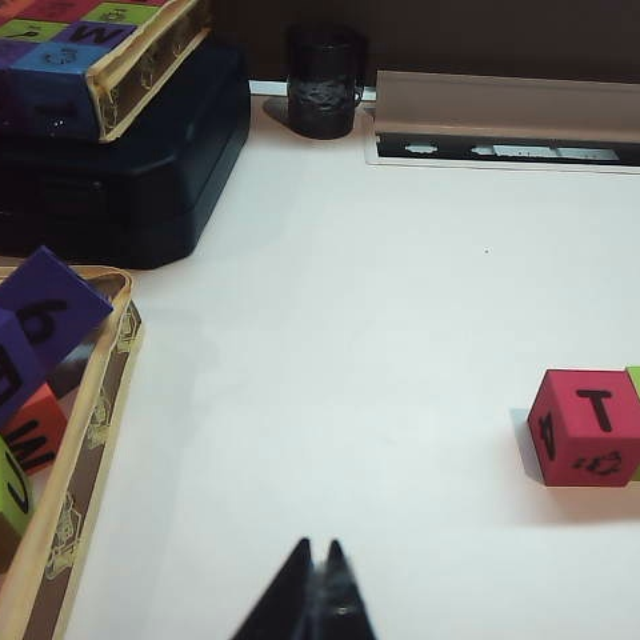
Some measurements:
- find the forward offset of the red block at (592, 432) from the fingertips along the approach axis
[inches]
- 7.9 in
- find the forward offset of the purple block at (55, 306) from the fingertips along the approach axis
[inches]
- 9.4 in
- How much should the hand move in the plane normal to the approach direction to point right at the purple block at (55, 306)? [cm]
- Left by 17.4 cm, down by 7.9 cm
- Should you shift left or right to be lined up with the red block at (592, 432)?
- Right
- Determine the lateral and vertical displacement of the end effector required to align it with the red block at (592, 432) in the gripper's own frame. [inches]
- Right by 5.0 in, down by 5.4 in
